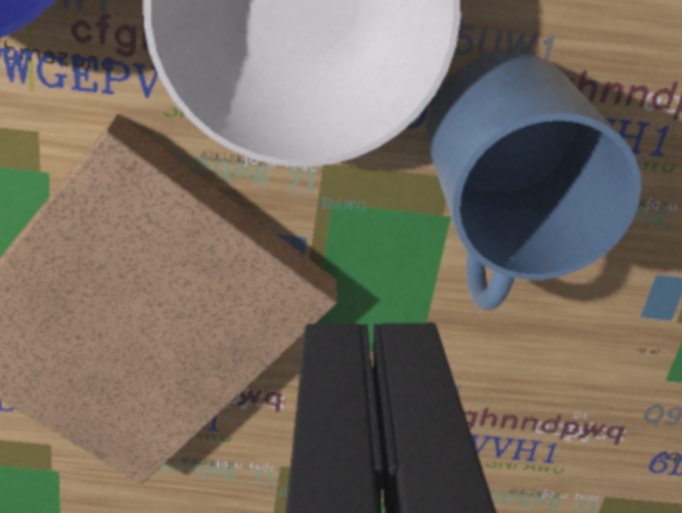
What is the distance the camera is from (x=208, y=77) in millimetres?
374

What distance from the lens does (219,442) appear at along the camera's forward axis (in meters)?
0.516

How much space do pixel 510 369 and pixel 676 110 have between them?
0.176m

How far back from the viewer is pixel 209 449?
1.702ft

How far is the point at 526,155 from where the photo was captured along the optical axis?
0.418m

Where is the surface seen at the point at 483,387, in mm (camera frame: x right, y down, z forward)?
(87, 80, 500)

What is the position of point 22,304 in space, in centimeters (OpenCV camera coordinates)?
(-17.2, 2.6, 42.8)

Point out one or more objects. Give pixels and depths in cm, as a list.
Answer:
- mug (530,175): 42.4 cm
- bowl (301,7): 37.5 cm
- box (133,306): 43.1 cm

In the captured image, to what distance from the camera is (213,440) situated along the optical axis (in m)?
0.515

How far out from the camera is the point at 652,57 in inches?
15.68

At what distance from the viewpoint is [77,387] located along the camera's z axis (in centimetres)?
45.8

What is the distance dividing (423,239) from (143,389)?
0.181 meters

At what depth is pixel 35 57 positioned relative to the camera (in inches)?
15.18
